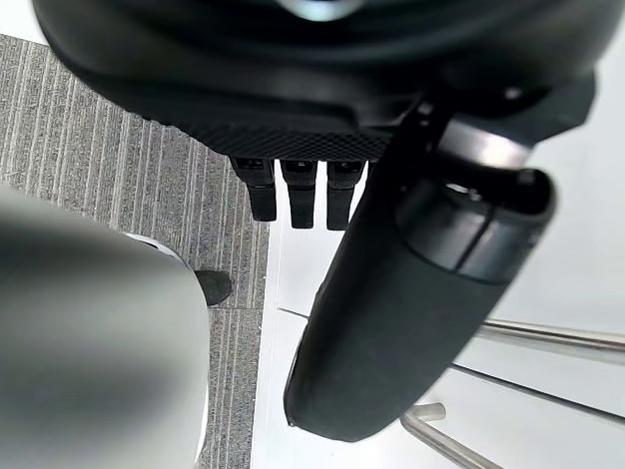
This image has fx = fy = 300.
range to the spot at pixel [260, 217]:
174 millimeters
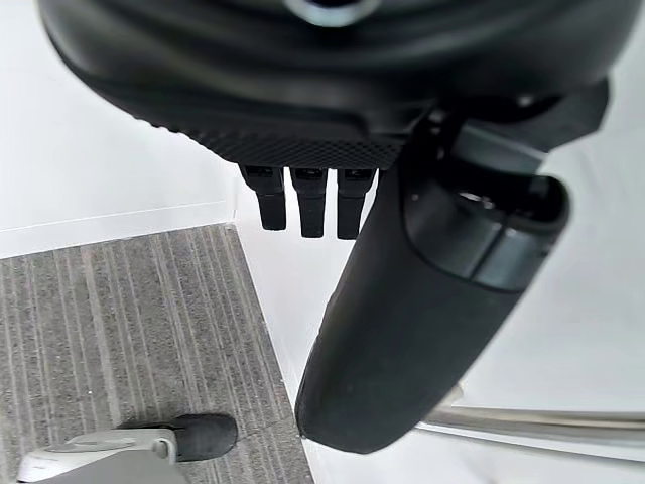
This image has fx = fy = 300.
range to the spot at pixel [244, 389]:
575 millimeters
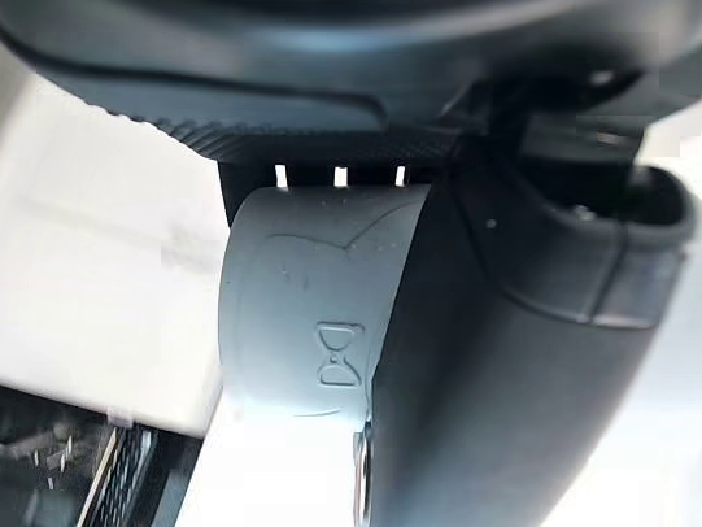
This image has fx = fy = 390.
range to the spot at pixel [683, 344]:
72 millimeters
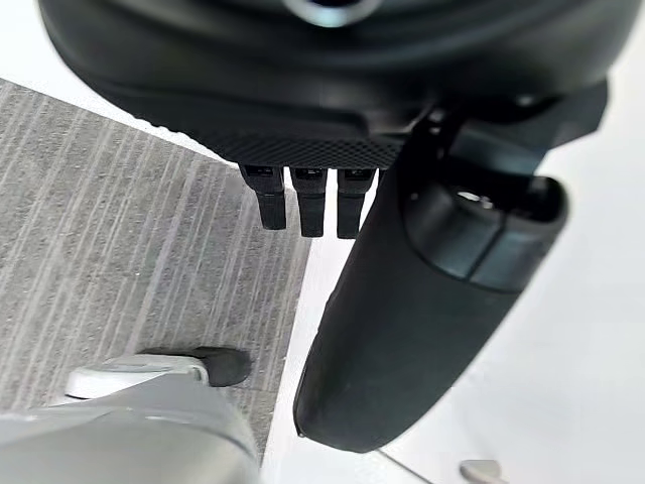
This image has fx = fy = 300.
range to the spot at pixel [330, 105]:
47 millimeters
